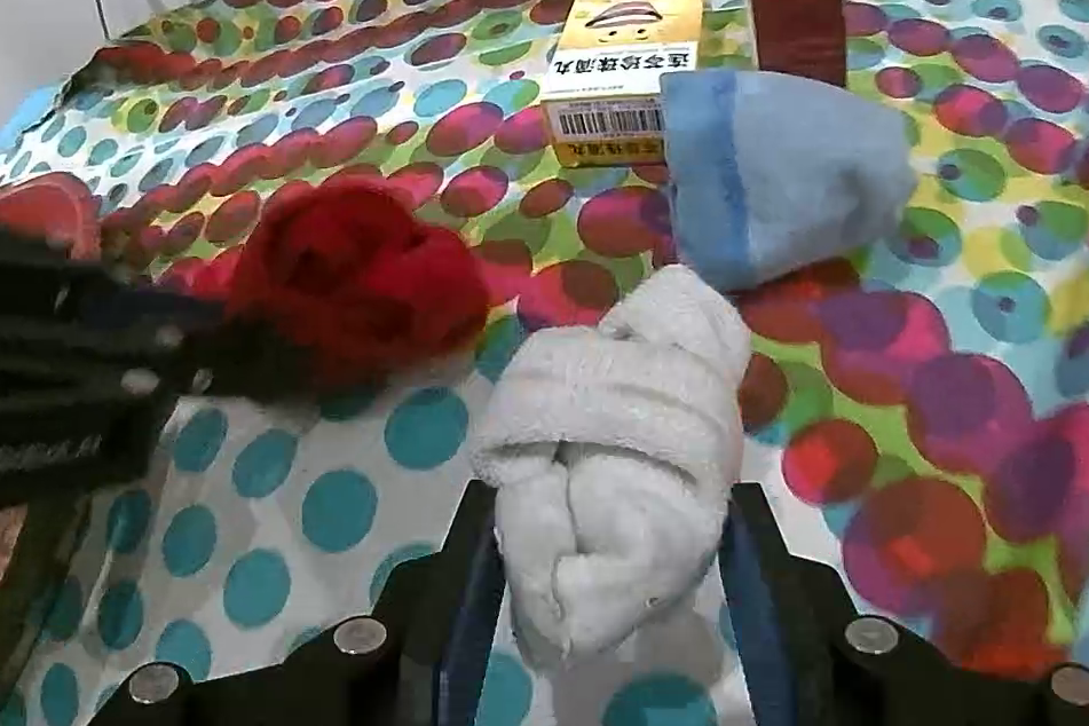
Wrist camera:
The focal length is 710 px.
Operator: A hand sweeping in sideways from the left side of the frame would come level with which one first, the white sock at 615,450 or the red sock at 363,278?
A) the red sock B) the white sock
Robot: A
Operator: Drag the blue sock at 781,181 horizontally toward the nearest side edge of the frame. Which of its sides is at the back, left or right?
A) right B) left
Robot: B
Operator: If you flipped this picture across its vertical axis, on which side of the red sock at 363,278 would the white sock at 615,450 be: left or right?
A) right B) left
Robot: B
